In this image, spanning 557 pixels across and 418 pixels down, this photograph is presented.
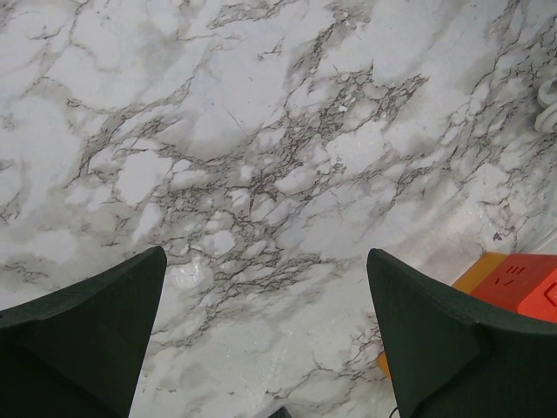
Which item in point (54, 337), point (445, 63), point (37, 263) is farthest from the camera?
point (445, 63)

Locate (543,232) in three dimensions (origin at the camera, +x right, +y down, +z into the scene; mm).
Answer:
(260, 19, 335)

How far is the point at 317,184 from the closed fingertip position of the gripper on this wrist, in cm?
18.9

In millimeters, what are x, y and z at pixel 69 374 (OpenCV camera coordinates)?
(-51, 39, 81)

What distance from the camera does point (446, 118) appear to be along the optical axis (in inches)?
13.22

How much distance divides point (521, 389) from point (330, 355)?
0.28m

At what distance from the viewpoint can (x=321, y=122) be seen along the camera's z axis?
33.0cm

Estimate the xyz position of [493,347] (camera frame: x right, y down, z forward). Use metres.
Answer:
(0.039, 0.025, 0.062)

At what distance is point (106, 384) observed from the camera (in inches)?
3.90

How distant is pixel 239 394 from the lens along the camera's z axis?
31.5 cm

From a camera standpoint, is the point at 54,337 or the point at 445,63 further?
the point at 445,63

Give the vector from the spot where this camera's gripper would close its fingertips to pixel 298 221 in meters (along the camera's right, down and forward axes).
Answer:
(0.023, -0.011, 0.176)

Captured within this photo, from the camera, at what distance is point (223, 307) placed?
1.044ft

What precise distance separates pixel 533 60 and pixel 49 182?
1.612 ft

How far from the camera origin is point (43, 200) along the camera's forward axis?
315 millimetres

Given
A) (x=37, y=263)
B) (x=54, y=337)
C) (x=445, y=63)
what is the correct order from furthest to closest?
(x=445, y=63) > (x=37, y=263) > (x=54, y=337)

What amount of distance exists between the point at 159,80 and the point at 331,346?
30.1 centimetres

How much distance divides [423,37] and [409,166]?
13.3 centimetres

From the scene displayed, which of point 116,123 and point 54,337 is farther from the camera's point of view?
point 116,123

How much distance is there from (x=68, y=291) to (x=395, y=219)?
0.29 meters

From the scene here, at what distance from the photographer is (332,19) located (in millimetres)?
335

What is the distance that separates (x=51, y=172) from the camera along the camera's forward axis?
1.040 ft

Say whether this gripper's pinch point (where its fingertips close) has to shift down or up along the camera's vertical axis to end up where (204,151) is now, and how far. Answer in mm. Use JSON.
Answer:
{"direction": "up", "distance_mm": 77}

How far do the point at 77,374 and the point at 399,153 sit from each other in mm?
314

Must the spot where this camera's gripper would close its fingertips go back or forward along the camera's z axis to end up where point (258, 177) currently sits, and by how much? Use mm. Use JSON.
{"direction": "forward", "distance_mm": 176}

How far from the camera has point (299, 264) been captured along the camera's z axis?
32.3 centimetres

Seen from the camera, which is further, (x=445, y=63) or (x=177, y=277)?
(x=445, y=63)
